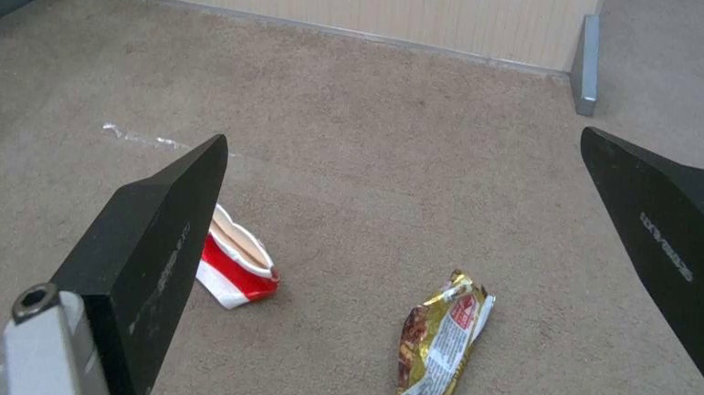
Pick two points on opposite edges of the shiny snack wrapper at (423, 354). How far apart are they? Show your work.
Real size ≈ 7.3 cm
Endpoints: (398, 342), (462, 372)
Size in pixels = √((462 − 398)² + (372 − 342)²) = 71 px
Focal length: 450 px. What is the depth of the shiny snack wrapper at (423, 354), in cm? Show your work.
Depth = focal length × real size ÷ size in pixels = 450 × 7.3 ÷ 71 = 46.3 cm
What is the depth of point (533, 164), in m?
0.764
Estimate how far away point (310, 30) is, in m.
1.051
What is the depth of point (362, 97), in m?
0.868
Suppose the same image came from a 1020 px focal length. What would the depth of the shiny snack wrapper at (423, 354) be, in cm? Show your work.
Depth = focal length × real size ÷ size in pixels = 1020 × 7.3 ÷ 71 = 104.9 cm
